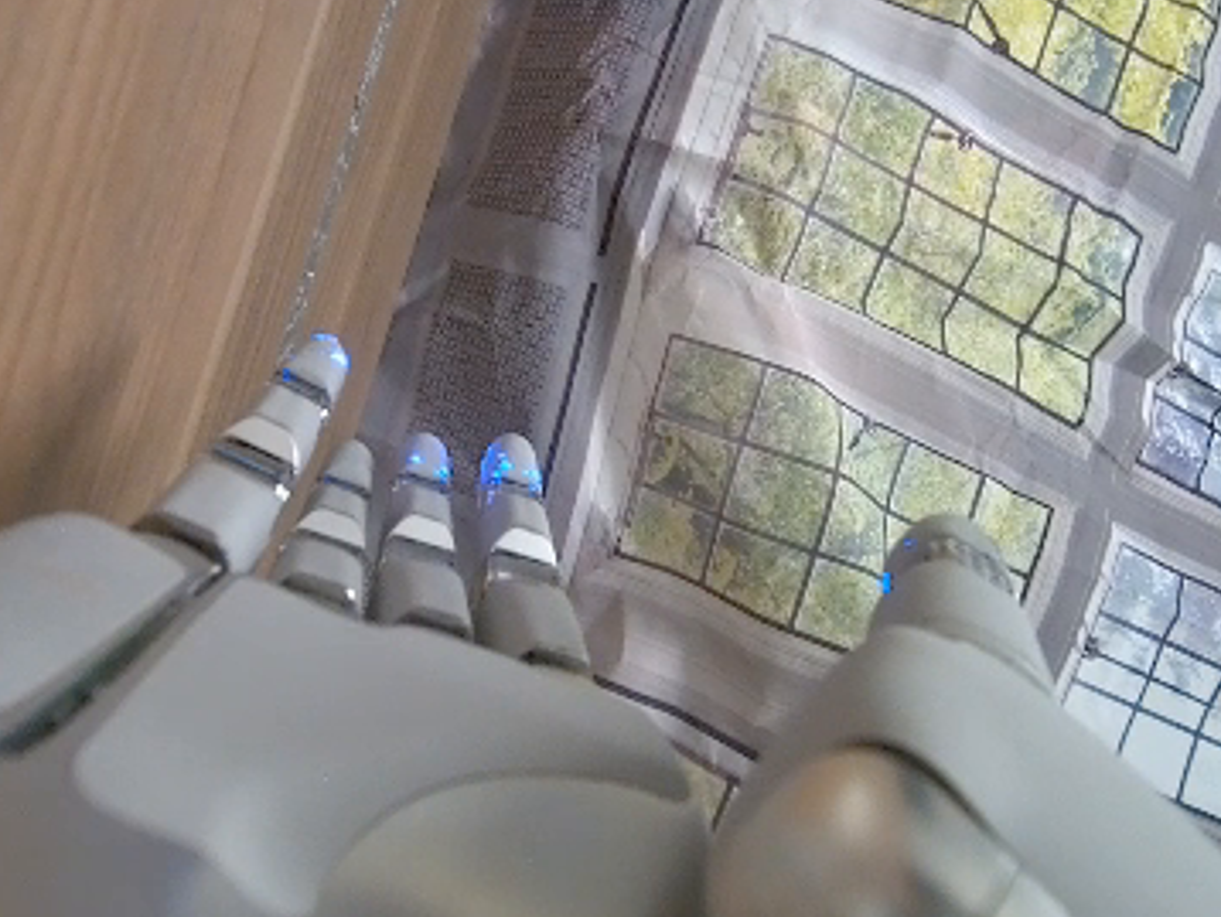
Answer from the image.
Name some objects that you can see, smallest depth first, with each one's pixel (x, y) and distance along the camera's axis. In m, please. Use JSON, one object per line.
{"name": "window print fabric", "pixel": [762, 489], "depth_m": 0.549}
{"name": "window print fabric", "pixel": [840, 185], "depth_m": 0.567}
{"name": "gray perforated metal panel", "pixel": [496, 335], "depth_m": 0.589}

